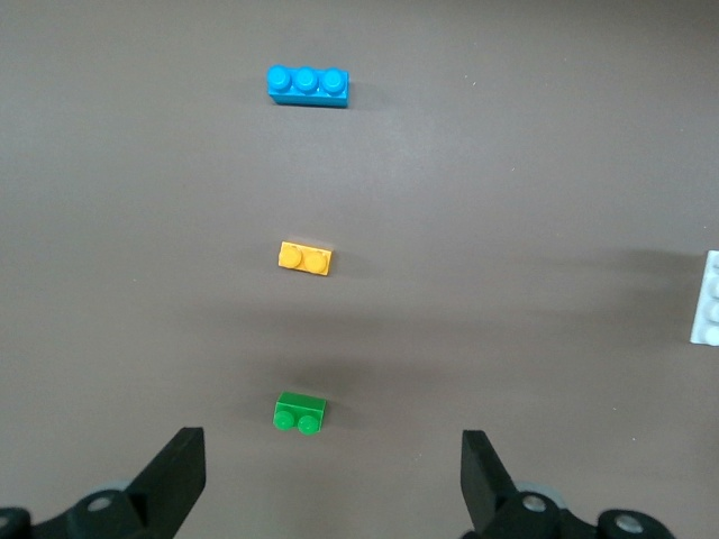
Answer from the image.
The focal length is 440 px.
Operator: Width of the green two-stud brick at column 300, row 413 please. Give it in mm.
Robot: approx. 64 mm
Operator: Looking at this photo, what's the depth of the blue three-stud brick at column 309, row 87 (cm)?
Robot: approx. 51.1 cm
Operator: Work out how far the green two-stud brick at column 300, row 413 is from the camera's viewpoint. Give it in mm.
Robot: approx. 566 mm
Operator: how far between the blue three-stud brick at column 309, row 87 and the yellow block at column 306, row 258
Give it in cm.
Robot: approx. 20.3 cm
